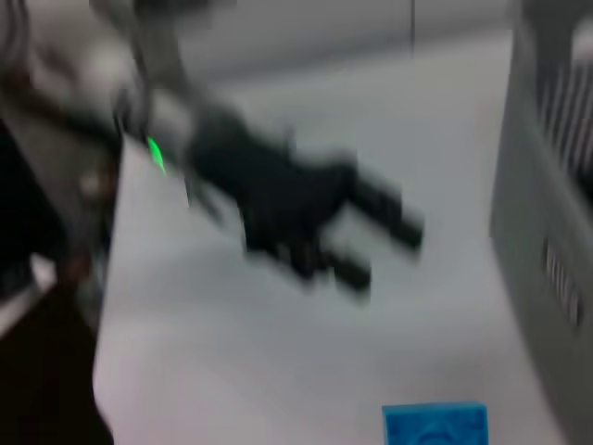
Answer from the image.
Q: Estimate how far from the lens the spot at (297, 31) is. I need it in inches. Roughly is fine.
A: 30 inches.
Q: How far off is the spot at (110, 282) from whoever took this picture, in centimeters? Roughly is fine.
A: 51 centimeters.
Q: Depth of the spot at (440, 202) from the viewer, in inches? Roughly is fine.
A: 21 inches.
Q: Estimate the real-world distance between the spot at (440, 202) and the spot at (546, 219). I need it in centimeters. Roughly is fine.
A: 18 centimeters.
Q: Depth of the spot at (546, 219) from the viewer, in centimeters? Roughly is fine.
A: 35 centimeters.
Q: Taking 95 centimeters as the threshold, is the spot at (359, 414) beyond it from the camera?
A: No.
